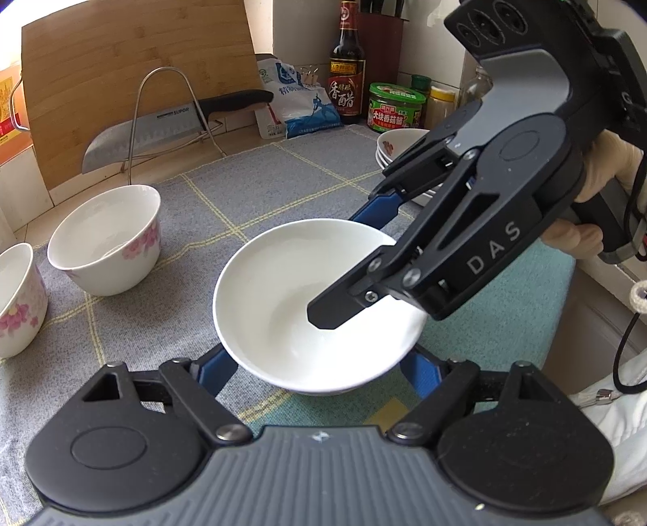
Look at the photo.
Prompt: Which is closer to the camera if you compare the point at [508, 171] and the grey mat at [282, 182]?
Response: the point at [508, 171]

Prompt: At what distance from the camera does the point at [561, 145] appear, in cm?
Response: ~6.2 centimetres

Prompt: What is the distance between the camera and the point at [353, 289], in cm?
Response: ~12.5 centimetres

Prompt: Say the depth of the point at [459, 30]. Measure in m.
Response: ~0.109 metres

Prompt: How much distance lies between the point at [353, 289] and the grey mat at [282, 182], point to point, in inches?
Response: ~10.0 inches

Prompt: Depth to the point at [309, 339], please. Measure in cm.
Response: ~16.8 centimetres

